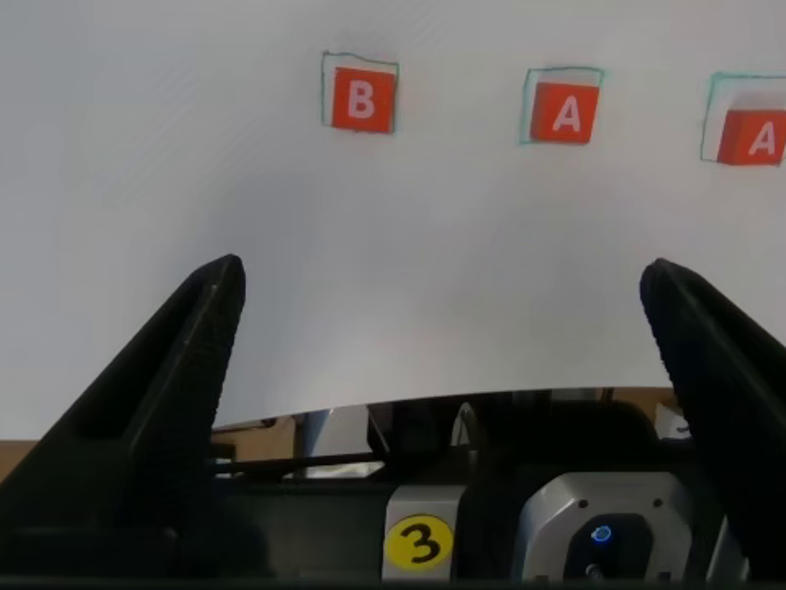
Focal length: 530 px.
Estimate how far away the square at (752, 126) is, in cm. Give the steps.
True size ≈ 5.0 cm
Endpoints: (751, 163), (755, 73)
Apparent size = √((755 − 751)² + (163 − 73)²) = 90 px
Depth = focal length × true size / apparent size = 530 × 5.0 / 90 = 29.4 cm
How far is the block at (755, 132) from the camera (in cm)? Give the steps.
True size ≈ 3.0 cm
Endpoints: (755, 110), (755, 164)
Apparent size = 164 − 110 = 54 px
Depth = focal length × true size / apparent size = 530 × 3.0 / 54 = 29.4 cm
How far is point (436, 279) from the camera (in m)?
0.326
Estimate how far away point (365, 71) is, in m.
0.265
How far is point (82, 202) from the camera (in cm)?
28.9
